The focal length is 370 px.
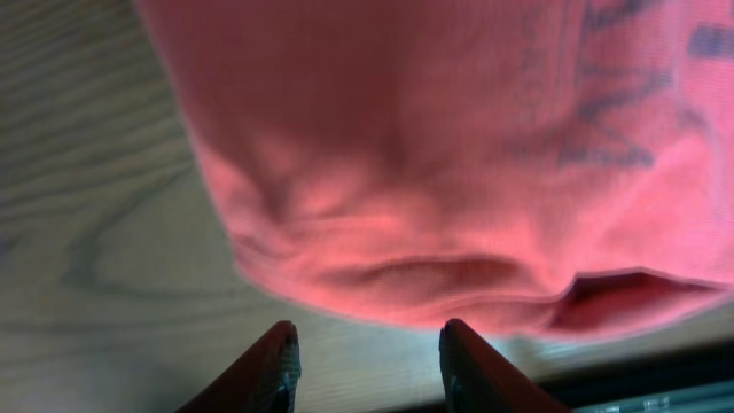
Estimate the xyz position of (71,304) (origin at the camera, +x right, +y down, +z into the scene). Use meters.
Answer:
(-0.168, 0.055, 0.208)

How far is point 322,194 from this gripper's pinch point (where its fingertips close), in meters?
0.072

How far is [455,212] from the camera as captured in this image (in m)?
0.155

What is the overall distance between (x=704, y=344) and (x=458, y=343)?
8.57 inches

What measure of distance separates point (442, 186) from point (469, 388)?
91 millimetres

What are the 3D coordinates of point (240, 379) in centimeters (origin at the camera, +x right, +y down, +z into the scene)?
(-2.2, 2.9, 6.3)

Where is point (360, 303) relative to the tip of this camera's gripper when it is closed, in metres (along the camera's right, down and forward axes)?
(-0.003, 0.013, 0.087)

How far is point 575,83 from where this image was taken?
13.1 centimetres

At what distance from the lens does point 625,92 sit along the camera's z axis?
0.130 meters

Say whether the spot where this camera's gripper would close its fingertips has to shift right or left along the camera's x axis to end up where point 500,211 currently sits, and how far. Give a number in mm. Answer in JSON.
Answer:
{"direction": "right", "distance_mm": 55}

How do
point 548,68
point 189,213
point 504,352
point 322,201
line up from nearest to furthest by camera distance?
1. point 548,68
2. point 322,201
3. point 189,213
4. point 504,352

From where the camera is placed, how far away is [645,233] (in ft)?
0.522

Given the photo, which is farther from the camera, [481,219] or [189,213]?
[189,213]

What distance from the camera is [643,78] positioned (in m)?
0.128

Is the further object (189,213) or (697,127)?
(189,213)

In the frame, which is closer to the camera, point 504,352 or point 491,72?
point 491,72

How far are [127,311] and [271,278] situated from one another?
0.092 m

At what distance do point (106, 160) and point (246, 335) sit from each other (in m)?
0.118

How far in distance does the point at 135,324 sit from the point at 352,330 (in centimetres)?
12.6

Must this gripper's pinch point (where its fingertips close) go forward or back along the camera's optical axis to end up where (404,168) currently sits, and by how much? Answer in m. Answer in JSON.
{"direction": "forward", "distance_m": 0.053}

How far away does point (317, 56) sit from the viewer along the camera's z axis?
0.128m

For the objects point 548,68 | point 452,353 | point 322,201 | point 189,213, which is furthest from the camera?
point 189,213

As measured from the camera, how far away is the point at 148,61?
0.462ft

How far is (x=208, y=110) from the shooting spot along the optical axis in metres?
0.145

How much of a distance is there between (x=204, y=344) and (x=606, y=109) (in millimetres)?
236

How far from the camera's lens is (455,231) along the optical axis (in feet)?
0.521

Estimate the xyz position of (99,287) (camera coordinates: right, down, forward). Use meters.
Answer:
(-0.147, 0.044, 0.201)
